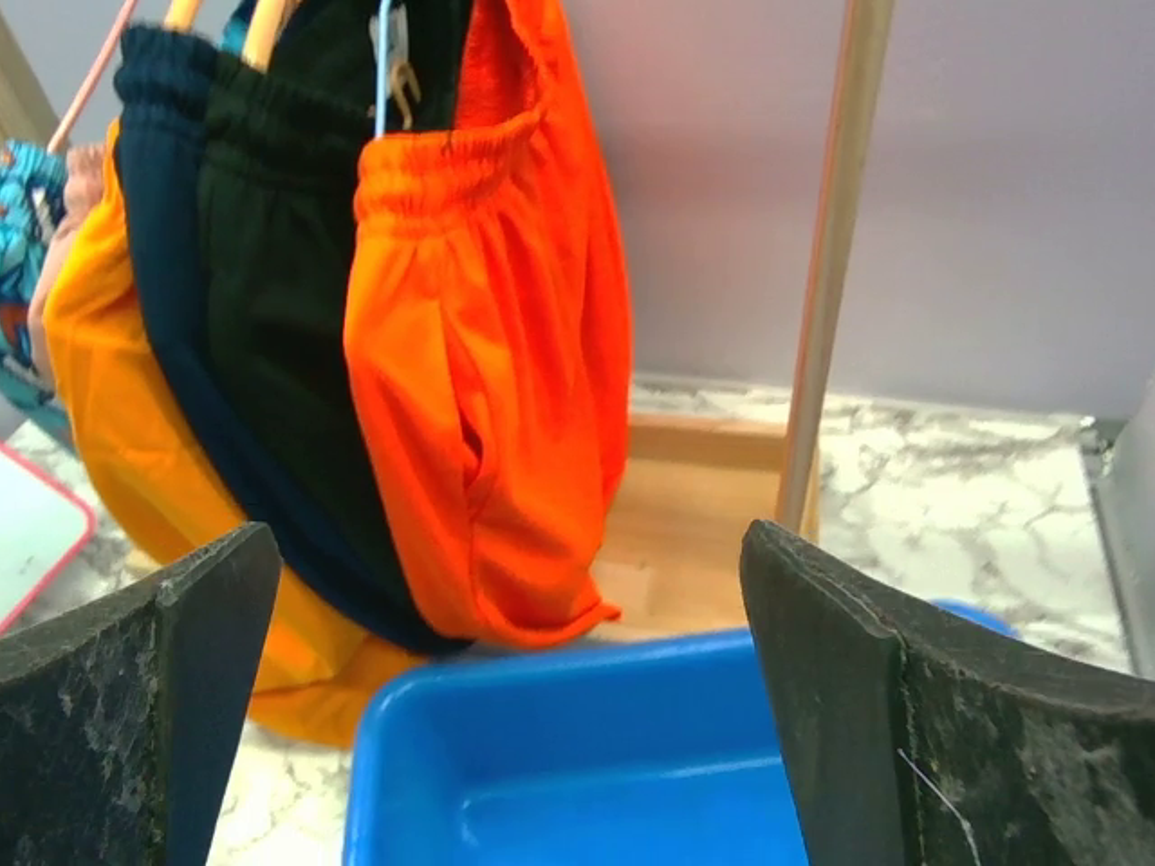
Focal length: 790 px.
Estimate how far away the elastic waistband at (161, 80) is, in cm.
31.8
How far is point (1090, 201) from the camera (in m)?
0.595
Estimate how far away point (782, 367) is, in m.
0.786
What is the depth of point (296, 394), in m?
0.351
